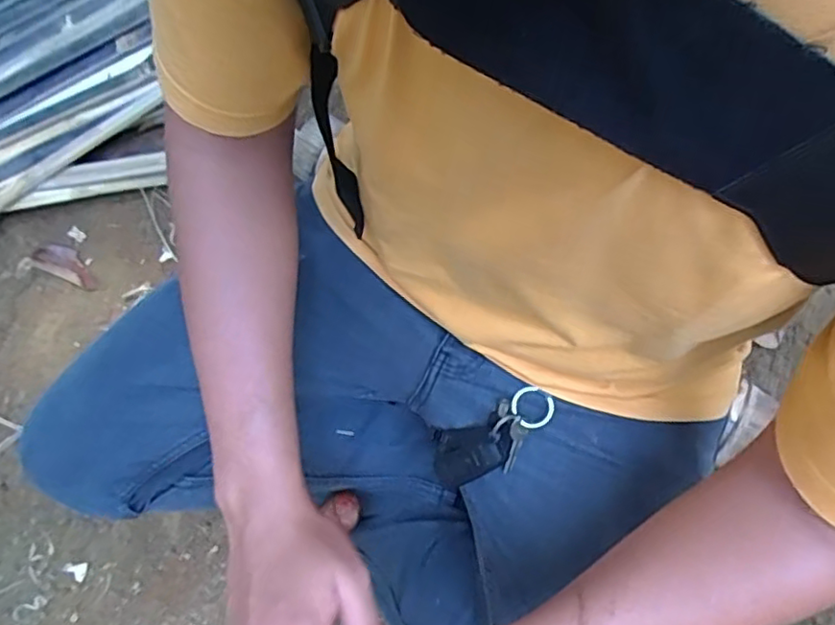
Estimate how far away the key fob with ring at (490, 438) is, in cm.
50.2
